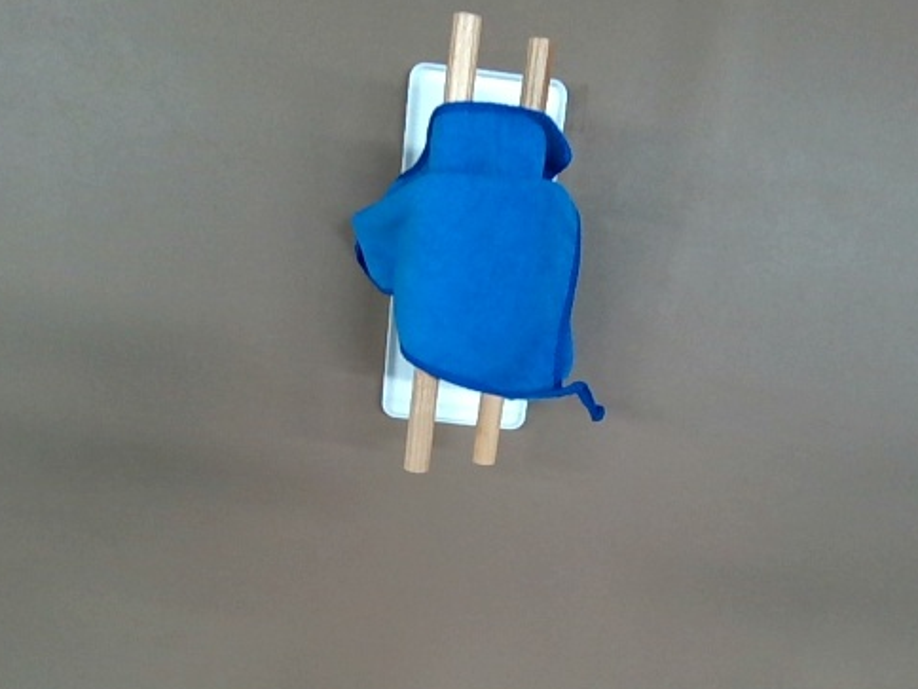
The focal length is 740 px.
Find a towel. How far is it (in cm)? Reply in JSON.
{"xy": [469, 240], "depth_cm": 37.9}
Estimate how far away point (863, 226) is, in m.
0.52
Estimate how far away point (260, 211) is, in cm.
50.6
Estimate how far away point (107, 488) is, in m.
0.56
